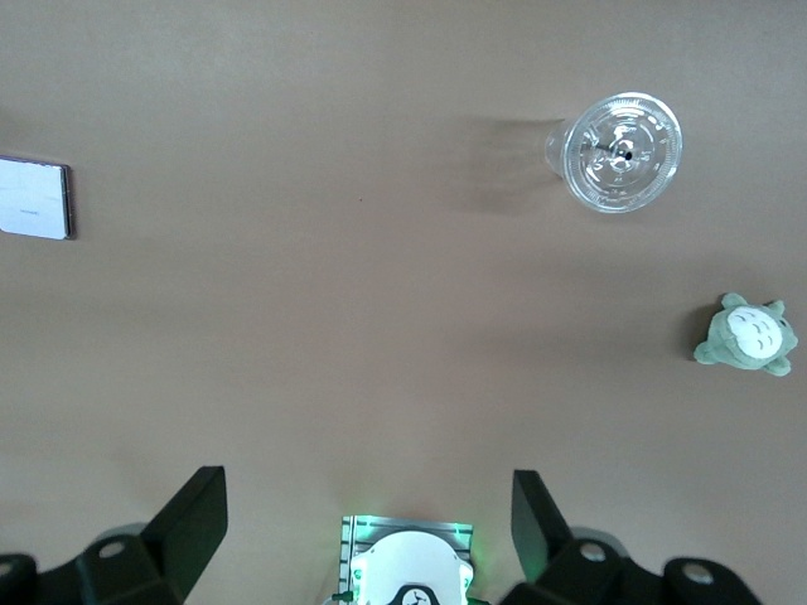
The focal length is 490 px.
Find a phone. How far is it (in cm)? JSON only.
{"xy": [34, 199], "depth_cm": 55.1}
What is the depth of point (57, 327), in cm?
62.6
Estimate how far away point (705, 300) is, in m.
0.606
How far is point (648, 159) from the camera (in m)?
0.411
